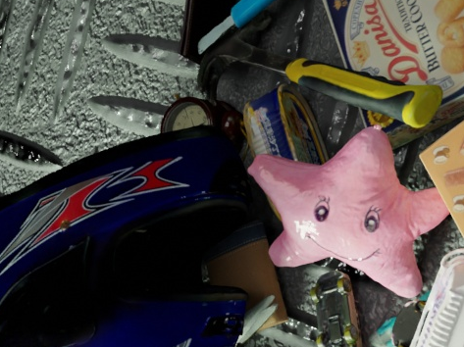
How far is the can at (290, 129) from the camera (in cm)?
93.1
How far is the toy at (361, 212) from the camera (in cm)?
84.0
